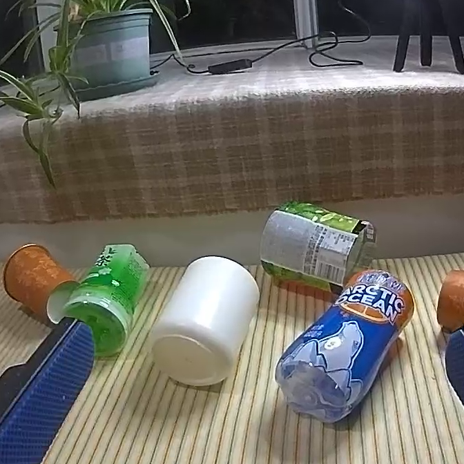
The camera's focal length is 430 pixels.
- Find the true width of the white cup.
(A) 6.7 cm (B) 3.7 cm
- (A)
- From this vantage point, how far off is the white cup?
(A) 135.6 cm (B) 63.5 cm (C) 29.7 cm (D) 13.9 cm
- (C)
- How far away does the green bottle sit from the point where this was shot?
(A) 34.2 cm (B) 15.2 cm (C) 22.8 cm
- (A)
